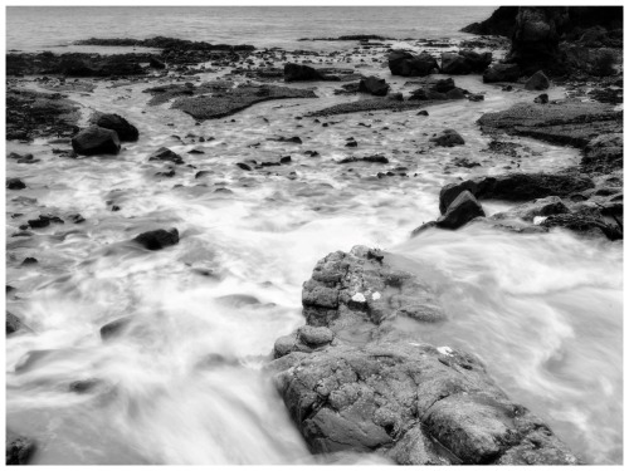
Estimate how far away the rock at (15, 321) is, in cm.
576.6
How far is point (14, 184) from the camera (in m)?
10.21
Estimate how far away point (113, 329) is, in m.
5.80
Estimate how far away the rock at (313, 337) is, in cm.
500.0
